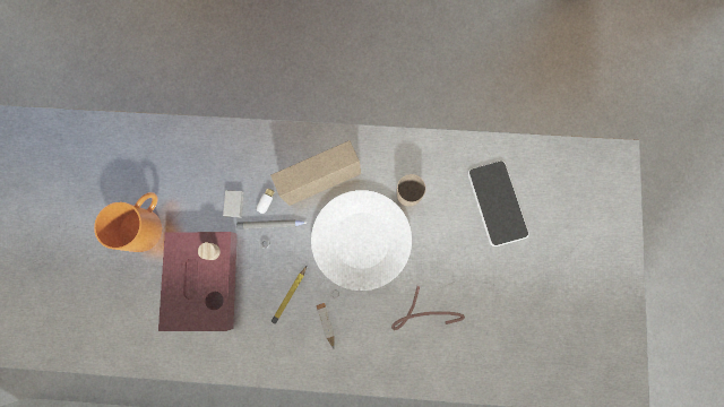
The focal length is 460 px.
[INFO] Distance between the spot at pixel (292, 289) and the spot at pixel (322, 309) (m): 0.07
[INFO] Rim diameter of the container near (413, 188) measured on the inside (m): 0.05
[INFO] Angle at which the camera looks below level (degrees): 80
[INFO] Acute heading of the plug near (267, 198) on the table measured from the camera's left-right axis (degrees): 65
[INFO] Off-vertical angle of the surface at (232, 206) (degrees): 90
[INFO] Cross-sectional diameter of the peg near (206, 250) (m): 0.03
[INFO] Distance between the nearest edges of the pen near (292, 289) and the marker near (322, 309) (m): 0.05
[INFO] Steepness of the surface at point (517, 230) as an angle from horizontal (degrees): 0
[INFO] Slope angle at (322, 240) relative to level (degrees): 24
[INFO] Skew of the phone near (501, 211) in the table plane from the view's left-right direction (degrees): 75
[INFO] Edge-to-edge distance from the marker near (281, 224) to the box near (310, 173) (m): 0.03
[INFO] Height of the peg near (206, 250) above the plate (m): 0.03
